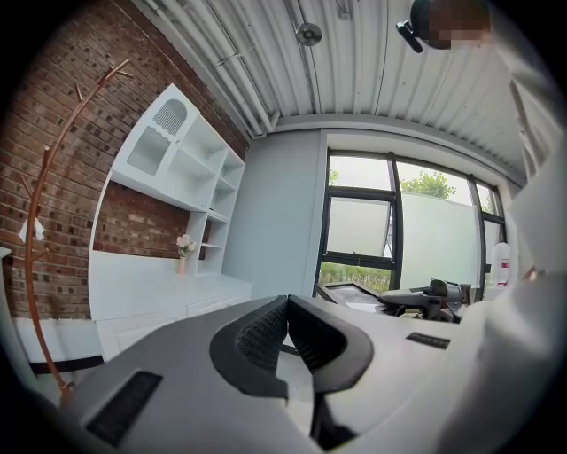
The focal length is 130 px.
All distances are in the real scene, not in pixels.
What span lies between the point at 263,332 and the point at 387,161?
2.399m

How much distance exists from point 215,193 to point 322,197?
45.35 inches

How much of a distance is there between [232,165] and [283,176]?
0.610m

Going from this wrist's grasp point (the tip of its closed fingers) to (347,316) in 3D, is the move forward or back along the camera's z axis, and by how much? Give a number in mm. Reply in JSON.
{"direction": "back", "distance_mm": 42}

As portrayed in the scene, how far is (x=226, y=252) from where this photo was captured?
1590 millimetres

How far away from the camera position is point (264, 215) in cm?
154.4

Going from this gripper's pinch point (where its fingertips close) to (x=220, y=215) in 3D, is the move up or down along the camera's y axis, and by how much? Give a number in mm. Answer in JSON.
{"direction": "up", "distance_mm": 166}

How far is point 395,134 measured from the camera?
1.288m

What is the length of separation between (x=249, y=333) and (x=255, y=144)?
2.316 m

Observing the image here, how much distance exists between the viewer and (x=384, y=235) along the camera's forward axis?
5.041 ft

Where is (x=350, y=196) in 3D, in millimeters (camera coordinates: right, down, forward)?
(834, -416, 1619)

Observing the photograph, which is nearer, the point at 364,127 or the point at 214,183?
the point at 214,183

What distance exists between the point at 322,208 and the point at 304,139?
41.55 inches

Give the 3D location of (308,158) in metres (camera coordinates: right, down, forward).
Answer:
(0.284, -0.878, 1.553)

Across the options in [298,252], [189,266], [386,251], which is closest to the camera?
[189,266]

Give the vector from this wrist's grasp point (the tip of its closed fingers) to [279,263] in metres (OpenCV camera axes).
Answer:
(-0.076, 0.318, 1.267)

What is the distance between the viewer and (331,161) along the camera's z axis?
1847 mm

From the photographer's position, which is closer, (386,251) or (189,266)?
(189,266)

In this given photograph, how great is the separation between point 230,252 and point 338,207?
1.535m

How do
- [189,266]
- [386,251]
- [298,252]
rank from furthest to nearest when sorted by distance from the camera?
[386,251] → [298,252] → [189,266]

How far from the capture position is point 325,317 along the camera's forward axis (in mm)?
69

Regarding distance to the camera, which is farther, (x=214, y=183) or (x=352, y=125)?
(x=352, y=125)

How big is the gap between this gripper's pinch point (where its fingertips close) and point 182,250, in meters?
1.078

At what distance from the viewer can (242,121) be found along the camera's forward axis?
1426mm

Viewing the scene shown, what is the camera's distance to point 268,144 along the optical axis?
70.52 inches

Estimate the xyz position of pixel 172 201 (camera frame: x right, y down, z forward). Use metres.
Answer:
(-0.839, -0.198, 0.808)

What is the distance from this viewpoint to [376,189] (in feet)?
4.982
